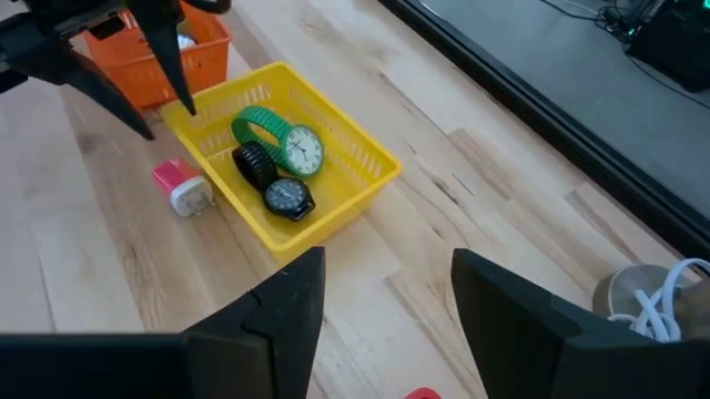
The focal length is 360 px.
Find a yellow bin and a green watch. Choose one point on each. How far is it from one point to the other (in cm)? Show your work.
Yellow bin: at (361, 165), depth ≈ 29.3 cm
Green watch: at (296, 154), depth ≈ 29.6 cm
Gap in the image plane ≈ 5.3 cm
Depth gap = 29.6 - 29.3 = 0.3 cm
Straight-line distance = √(gap in the image plane² + depth gap²) = √(5.3² + 0.3²) = 5.3 cm
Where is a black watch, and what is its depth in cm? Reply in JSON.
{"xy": [290, 203], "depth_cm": 27.8}
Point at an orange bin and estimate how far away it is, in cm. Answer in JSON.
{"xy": [114, 48], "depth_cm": 38.3}
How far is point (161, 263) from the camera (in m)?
0.259
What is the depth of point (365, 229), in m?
0.295
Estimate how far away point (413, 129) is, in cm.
37.0
